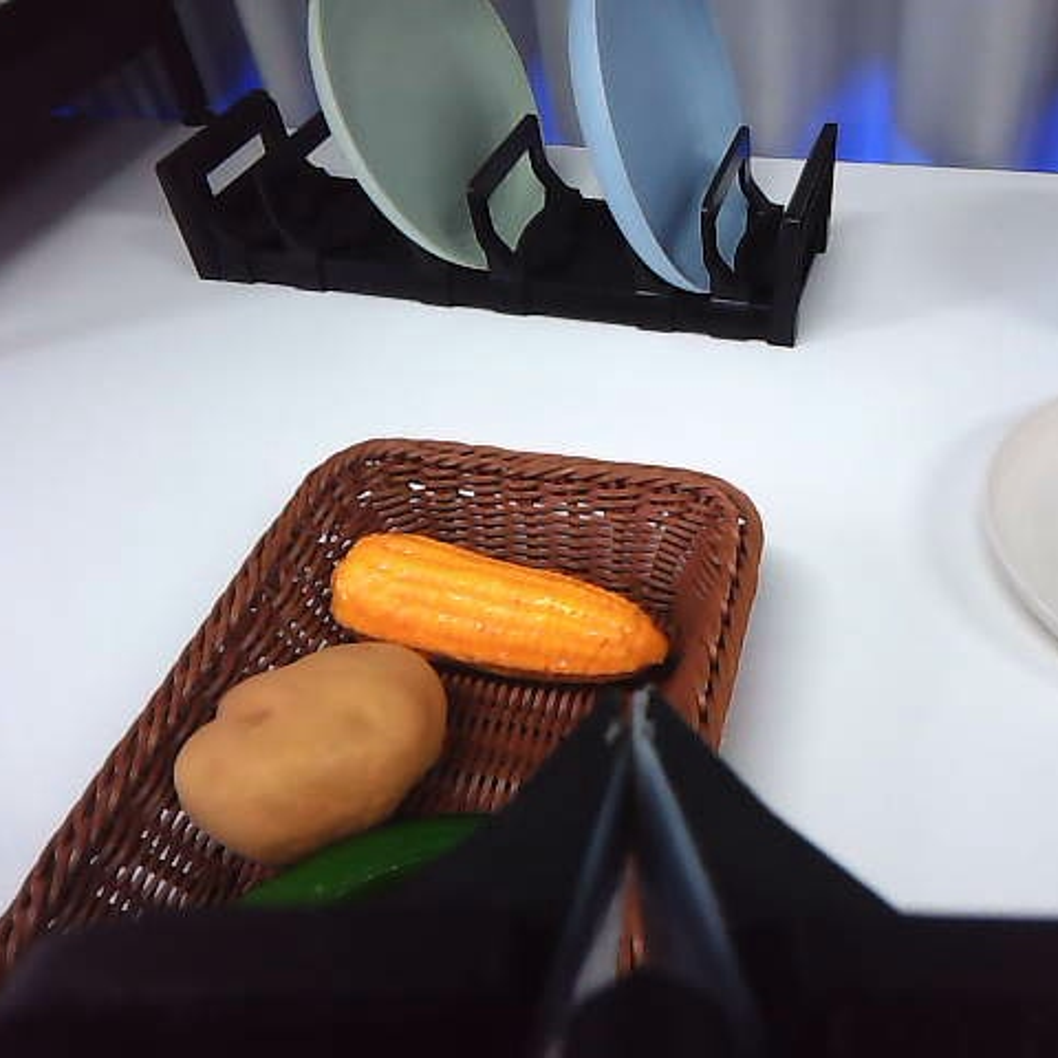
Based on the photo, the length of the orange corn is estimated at 0.134 metres.
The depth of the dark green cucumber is 0.318 metres.
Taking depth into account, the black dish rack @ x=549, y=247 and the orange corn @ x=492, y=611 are 0.333 metres apart.
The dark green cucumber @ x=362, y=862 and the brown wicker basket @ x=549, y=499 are 0.165 metres apart.
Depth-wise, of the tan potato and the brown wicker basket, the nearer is the tan potato.
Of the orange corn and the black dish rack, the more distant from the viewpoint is the black dish rack.
